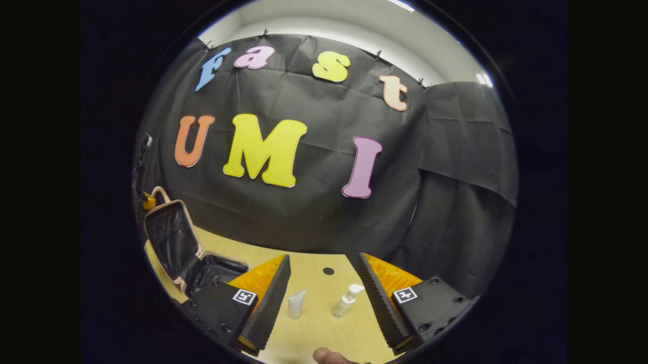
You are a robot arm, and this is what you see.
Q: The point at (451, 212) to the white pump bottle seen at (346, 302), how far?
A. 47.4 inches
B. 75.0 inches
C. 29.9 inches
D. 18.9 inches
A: C
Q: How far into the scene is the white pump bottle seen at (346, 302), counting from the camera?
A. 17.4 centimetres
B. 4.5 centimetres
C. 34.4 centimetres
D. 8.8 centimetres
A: C
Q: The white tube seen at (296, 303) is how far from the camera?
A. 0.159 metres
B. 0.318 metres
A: B
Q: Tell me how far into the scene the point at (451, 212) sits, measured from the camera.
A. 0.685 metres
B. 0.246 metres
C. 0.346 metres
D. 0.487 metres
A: A
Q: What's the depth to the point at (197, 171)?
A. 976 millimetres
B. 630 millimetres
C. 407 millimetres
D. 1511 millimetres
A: B
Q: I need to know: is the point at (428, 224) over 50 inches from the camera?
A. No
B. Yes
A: A
